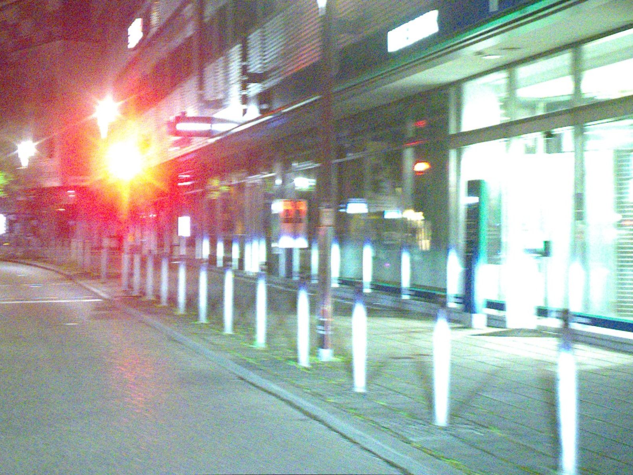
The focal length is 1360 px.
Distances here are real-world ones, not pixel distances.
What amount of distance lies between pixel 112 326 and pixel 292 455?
37.5 ft

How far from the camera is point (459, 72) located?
18371mm

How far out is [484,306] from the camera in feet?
58.1

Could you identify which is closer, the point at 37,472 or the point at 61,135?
the point at 37,472

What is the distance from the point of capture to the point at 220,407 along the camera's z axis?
1118cm

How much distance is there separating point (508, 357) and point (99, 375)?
14.0 ft

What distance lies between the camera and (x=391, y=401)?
35.1 ft

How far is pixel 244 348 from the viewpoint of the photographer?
50.3 feet

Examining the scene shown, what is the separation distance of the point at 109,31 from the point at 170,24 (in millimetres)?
22005

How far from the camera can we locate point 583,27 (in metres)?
14.5

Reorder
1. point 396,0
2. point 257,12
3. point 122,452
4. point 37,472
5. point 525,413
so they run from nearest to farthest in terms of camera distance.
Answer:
point 37,472 → point 122,452 → point 525,413 → point 396,0 → point 257,12

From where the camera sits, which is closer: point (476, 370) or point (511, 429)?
point (511, 429)

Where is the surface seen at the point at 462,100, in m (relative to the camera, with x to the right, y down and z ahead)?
(2.13, -1.98, 19.83)

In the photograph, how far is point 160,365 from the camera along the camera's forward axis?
14421mm

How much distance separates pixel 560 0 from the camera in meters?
12.7

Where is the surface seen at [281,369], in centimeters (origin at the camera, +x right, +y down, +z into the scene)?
(-34, 127, 1315)

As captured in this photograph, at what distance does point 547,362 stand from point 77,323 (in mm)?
9207

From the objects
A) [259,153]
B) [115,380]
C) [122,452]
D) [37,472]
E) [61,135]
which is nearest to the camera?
[37,472]

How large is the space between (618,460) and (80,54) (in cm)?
6628

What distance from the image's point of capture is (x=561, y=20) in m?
13.3

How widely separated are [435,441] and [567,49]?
8.42 meters

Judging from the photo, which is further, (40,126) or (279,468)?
(40,126)

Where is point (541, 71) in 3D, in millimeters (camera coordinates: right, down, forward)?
(3015, -2213, 18213)
